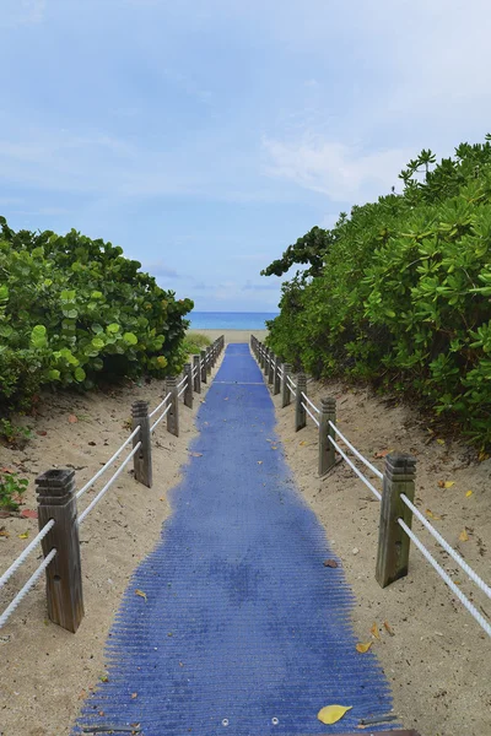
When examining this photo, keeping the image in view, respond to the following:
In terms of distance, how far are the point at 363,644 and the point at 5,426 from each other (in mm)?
4302

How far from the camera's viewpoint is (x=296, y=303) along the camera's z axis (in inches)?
595

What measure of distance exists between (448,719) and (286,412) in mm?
7641

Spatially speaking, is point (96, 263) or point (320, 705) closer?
point (320, 705)

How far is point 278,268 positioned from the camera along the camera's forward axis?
21.8 m

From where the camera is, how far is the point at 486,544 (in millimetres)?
3465

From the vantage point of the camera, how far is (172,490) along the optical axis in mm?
5590

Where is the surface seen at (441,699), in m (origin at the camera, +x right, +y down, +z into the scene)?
(1.06, 1.80, 2.44)

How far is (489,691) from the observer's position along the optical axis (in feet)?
7.97

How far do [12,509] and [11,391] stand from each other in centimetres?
185

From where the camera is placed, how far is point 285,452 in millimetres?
7258

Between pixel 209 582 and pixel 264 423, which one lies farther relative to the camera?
pixel 264 423

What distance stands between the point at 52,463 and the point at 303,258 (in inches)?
679

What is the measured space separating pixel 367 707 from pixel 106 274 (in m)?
9.11

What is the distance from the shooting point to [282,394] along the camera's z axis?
1066 cm

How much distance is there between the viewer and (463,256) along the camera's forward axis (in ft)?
12.3

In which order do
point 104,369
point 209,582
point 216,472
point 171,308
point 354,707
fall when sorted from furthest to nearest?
1. point 171,308
2. point 104,369
3. point 216,472
4. point 209,582
5. point 354,707

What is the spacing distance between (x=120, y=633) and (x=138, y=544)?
44.7 inches

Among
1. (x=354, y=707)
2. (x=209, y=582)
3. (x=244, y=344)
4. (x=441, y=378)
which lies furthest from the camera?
(x=244, y=344)

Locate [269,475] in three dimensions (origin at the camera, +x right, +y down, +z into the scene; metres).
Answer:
(0.33, 1.48, 6.19)

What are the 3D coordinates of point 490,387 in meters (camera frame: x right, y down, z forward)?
(2.17, 0.17, 3.99)

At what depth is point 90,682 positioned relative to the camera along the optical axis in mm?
2549

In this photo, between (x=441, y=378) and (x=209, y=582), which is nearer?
(x=209, y=582)
